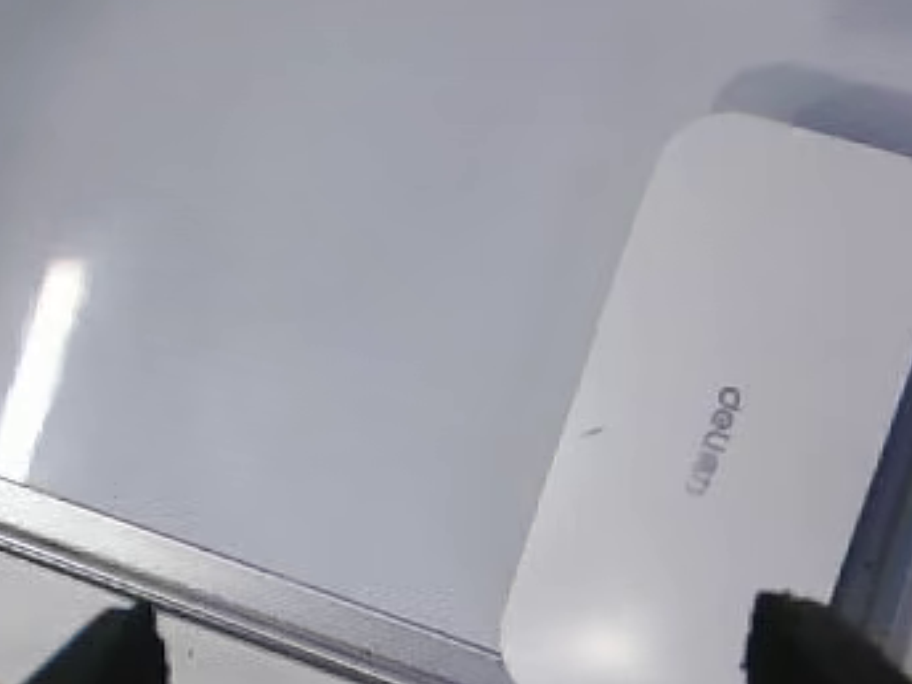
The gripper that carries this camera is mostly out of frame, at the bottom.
gripper nearer the eraser located at x=735, y=441 vs the blackboard located at x=345, y=139:
The eraser
